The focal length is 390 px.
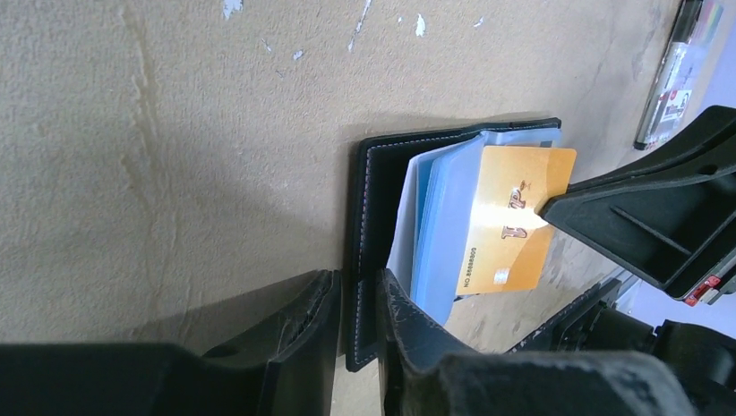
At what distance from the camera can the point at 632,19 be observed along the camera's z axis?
27.4cm

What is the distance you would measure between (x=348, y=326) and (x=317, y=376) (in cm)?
7.7

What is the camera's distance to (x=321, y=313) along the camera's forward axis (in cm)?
9.9

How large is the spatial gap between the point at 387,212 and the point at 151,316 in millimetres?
87

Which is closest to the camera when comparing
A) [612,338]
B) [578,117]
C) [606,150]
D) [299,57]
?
[299,57]

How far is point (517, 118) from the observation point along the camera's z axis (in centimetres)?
21.0

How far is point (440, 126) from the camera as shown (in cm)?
16.8

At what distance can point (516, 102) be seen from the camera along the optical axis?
0.667 ft

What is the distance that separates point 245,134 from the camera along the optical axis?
0.365ft

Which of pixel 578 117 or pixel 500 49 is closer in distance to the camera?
pixel 500 49

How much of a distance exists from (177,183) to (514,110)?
6.73 inches

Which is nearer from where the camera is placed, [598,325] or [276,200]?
[276,200]

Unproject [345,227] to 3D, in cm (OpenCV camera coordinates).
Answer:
(-0.9, 0.8, 15.0)

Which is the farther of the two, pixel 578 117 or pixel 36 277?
pixel 578 117

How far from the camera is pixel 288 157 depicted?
12.3cm

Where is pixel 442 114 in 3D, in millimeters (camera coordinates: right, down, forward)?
(32, -41, 167)

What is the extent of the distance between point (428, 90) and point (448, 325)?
14.6 cm

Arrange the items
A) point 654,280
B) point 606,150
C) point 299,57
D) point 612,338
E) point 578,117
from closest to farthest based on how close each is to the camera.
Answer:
point 299,57 → point 654,280 → point 578,117 → point 606,150 → point 612,338

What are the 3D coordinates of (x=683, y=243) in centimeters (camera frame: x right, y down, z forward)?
(17.0, 1.9, 20.1)

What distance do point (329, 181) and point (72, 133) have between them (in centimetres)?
7.3

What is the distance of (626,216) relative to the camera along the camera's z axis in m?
0.201

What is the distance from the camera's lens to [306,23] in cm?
11.2

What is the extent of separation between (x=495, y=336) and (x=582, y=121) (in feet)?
0.573
